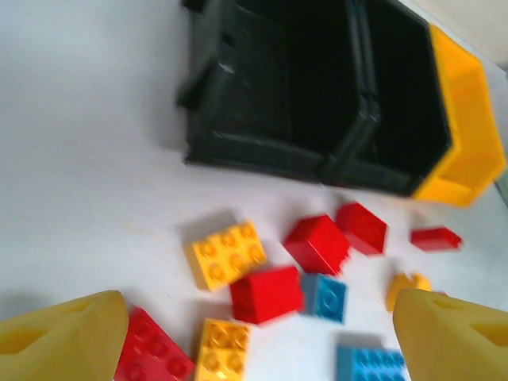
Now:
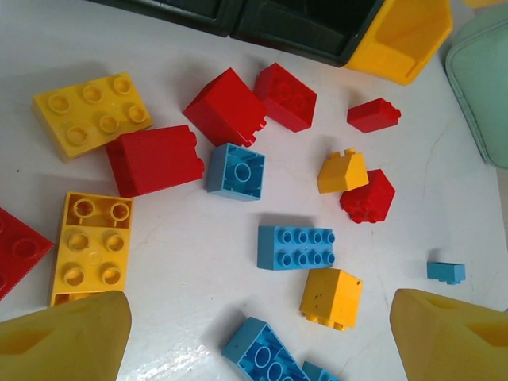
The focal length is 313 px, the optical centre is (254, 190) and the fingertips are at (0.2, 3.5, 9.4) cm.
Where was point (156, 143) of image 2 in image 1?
[273, 282]
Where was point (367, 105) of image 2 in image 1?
[430, 231]
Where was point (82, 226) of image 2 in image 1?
[215, 349]
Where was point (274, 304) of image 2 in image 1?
out of view
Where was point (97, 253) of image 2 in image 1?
[223, 373]
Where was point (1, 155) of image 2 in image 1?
[161, 284]
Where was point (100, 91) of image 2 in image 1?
[235, 238]
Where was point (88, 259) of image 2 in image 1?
[217, 378]
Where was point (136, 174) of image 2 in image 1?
[257, 307]
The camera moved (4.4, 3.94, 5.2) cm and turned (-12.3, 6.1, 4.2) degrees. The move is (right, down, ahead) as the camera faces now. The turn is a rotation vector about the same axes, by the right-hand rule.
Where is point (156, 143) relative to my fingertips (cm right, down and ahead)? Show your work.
In image 1: (273, 282)
Lens distortion: small
Corrected for the turn = (273, 282) rotated by (12.3, -6.1, -4.2) degrees = (243, 212)
Shift in x = 243 - 156 = 87 px
Pixels from centre = 243 - 254 = -11 px
Depth = (focal length * move right - pixels from centre * move ahead) / shift = (313 * 4.4 - (-11) * 5.2) / 87 = (1377.2 - (-57.2)) / 87 = 1434.4 / 87 = 16.5 cm
Right of the camera = (x - centre x) * depth / focal length = (156 - 254) * 16.5 / 313 = -5.2 cm
Down from the camera = (y - centre y) * depth / focal length = (143 - 190) * 16.5 / 313 = -2.5 cm
Offset = (right, down, depth) - fingertips = (-5.2, -2.5, 16.5) - (0.2, 3.5, 9.4) = (-5.4, -6.0, 7.1) cm
Between the fingers? no
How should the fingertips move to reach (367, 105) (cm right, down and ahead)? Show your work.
In image 1: (430, 231)
Lens distortion: small
Corrected for the turn = (430, 231) rotated by (12.3, -6.1, -4.2) degrees = (388, 152)
Shift in y = 152 - 105 = 47 px
Pixels from centre = 152 - 190 = -38 px
Depth = (focal length * move down - pixels from centre * move ahead) / shift = (313 * 3.94 - (-38) * 5.2) / 47 = (1233.22 - (-197.6)) / 47 = 1430.82 / 47 = 30.4 cm
Right of the camera = (x - centre x) * depth / focal length = (367 - 254) * 30.4 / 313 = 11.0 cm
Down from the camera = (y - centre y) * depth / focal length = (105 - 190) * 30.4 / 313 = -8.3 cm
Offset = (right, down, depth) - fingertips = (11.0, -8.3, 30.4) - (0.2, 3.5, 9.4) = (10.8, -11.8, 21.0) cm
Between the fingers? no
